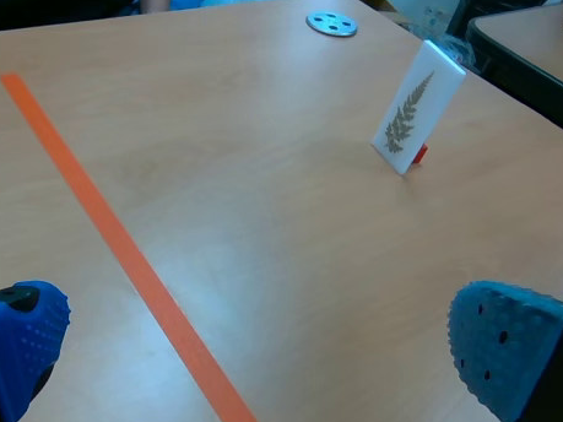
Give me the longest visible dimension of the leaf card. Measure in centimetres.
10.5 centimetres
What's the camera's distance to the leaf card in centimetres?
43.9 centimetres
